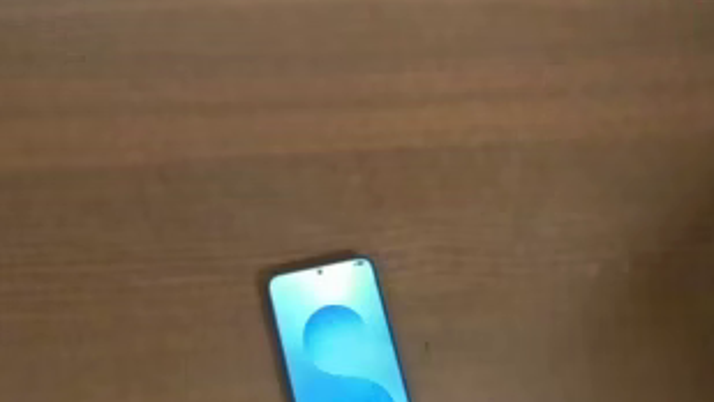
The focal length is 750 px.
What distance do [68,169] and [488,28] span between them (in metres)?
0.34

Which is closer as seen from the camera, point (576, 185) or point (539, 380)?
point (539, 380)

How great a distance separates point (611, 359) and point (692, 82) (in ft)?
0.80

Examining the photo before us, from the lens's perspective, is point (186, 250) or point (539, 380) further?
point (539, 380)

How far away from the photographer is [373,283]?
514mm

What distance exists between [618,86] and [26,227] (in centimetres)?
46.1

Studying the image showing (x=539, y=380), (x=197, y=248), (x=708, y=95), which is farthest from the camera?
(x=708, y=95)

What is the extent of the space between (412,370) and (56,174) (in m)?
0.27

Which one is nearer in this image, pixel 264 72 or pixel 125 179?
pixel 125 179

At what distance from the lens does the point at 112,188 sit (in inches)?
19.52

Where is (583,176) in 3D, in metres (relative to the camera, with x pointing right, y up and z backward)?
(0.168, 0.019, -0.590)

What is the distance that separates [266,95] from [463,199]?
0.16m

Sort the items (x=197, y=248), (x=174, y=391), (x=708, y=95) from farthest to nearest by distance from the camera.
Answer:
(x=708, y=95) → (x=197, y=248) → (x=174, y=391)

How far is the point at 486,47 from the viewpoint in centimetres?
60.3

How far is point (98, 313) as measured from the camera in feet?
1.54

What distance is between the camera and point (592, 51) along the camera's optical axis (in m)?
0.63

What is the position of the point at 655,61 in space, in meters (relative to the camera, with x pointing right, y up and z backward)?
(0.238, 0.114, -0.639)

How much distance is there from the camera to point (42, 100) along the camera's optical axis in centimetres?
50.1

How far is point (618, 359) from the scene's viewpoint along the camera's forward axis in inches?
21.79

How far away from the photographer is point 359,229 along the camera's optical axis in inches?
20.94

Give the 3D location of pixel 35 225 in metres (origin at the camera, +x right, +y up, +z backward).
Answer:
(-0.213, -0.016, -0.476)

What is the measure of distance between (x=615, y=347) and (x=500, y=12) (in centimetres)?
26.9

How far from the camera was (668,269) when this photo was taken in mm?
585
